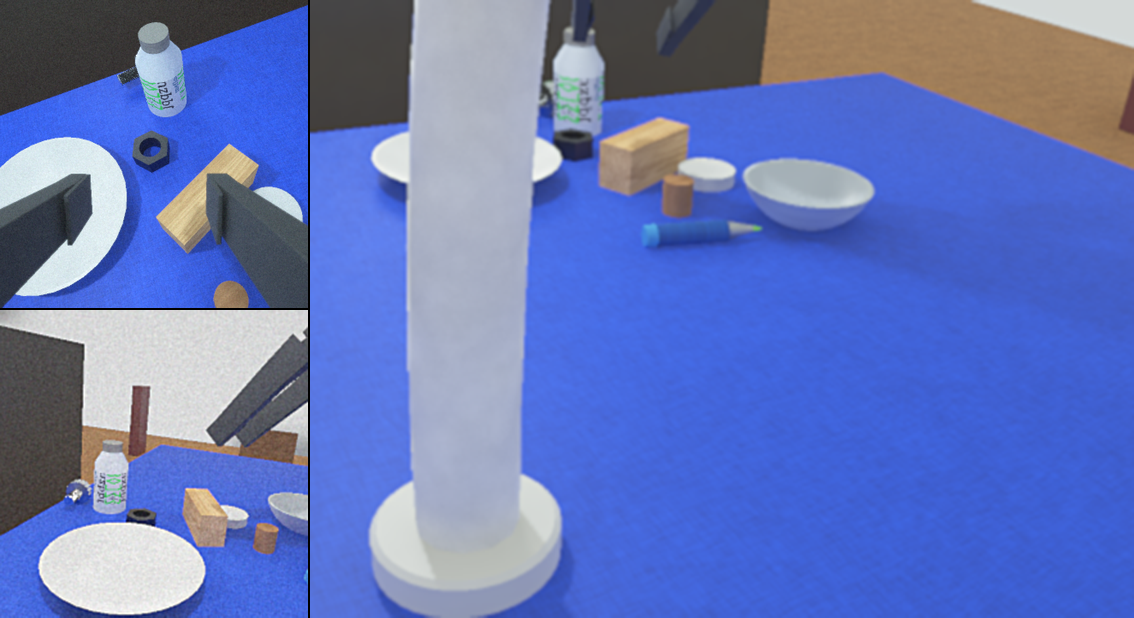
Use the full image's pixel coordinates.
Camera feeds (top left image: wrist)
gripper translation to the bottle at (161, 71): right: 0.5 centimeters / up: 7.9 centimeters / forward: 15.0 centimeters
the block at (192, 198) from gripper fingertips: 10.5 centimeters
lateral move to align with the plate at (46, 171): left: 13.1 centimeters
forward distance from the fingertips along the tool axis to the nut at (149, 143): 17.7 centimeters
